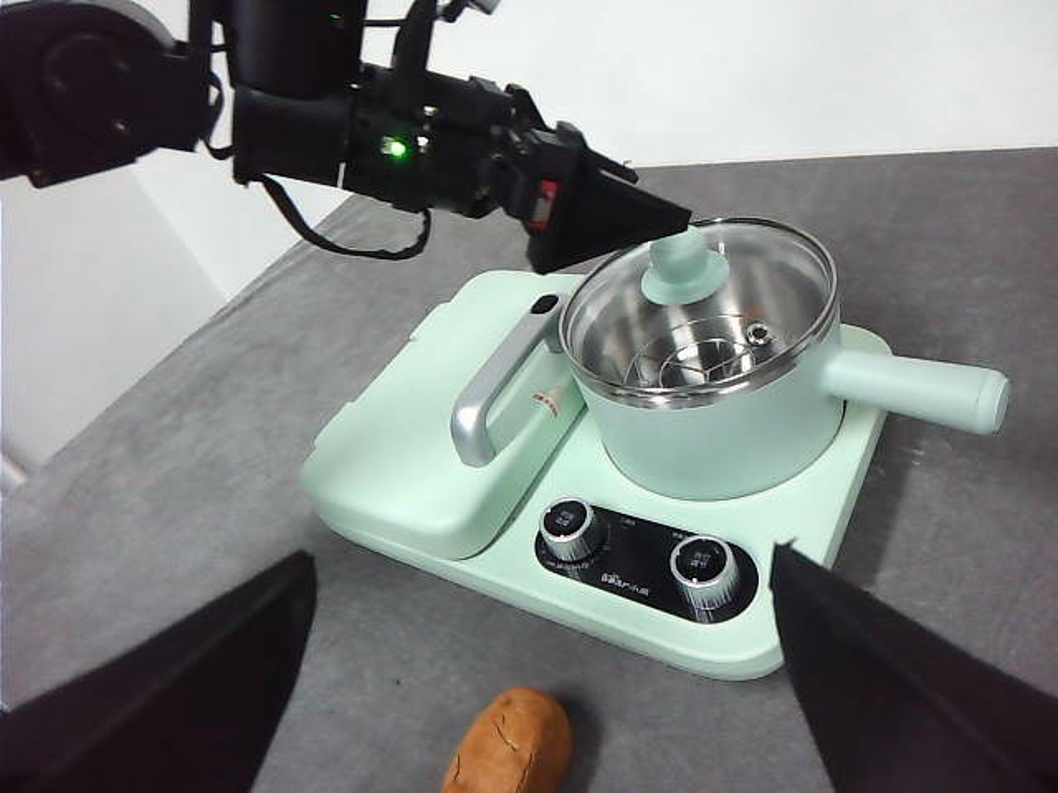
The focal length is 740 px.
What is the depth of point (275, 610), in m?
0.106
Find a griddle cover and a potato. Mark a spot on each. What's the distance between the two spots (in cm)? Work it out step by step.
Griddle cover: pixel (422, 455), depth ≈ 50.0 cm
Potato: pixel (509, 745), depth ≈ 37.9 cm
Difference in the image plane ≈ 15.2 cm
Depth difference = 50.0 − 37.9 = 12.1 cm
Total distance = √(difference in the image plane² + depth difference²) = √(15.2² + 12.1²) = 19.4 cm
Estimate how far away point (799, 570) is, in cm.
11.0
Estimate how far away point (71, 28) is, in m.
0.285
